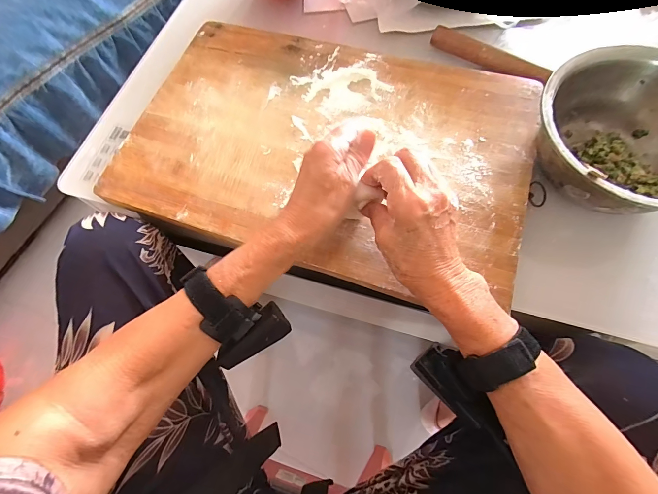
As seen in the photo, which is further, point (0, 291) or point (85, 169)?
point (0, 291)

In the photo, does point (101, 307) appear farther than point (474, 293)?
Yes

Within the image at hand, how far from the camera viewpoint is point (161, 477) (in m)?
0.309

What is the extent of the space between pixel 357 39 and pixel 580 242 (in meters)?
0.412

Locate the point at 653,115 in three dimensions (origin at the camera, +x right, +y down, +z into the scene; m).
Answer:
(0.361, -0.147, 0.359)

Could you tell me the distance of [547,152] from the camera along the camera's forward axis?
33.7 cm

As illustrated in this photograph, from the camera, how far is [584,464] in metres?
0.205

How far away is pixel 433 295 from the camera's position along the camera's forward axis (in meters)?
0.256

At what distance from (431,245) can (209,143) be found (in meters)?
0.294

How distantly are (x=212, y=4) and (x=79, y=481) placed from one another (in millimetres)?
637

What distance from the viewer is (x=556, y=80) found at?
32.4 centimetres

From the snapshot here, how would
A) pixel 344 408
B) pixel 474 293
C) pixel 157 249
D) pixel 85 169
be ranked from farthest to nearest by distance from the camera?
pixel 344 408, pixel 85 169, pixel 157 249, pixel 474 293

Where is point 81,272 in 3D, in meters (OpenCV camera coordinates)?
(-0.242, 0.025, 0.315)

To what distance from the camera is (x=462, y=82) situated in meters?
0.400

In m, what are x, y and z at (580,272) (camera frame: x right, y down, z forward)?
(0.292, 0.030, 0.373)

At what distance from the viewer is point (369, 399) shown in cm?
68.7

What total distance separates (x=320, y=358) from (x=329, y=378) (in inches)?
1.81

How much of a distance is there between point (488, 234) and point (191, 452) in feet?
1.237

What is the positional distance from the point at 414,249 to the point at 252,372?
575 mm

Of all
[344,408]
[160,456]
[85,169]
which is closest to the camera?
[160,456]

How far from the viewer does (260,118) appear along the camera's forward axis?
0.403m

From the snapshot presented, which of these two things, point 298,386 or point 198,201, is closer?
point 198,201

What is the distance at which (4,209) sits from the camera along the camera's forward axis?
2.180 ft
